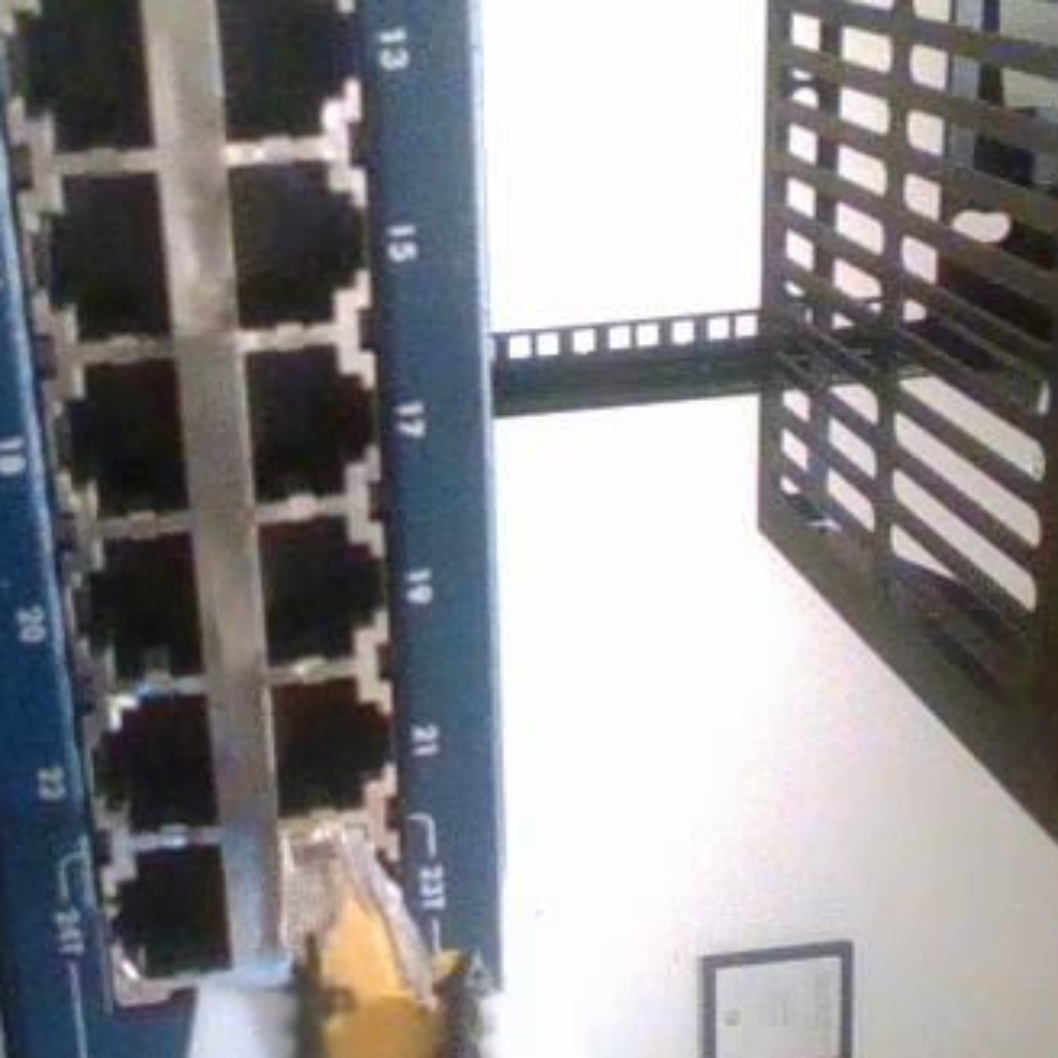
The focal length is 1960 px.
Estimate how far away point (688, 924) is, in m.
3.713
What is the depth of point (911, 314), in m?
0.501
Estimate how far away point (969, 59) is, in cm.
44.0
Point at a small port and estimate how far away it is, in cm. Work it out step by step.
Location: (298, 227)
Endpoints: (293, 166), (304, 321)
Apparent span = sqrt((304 - 293)^2 + (321 - 166)^2) = 155 px
Real span ≈ 1.2 cm
Depth = focal length * real span / apparent span = 1960 * 1.2 / 155 = 15.2 cm
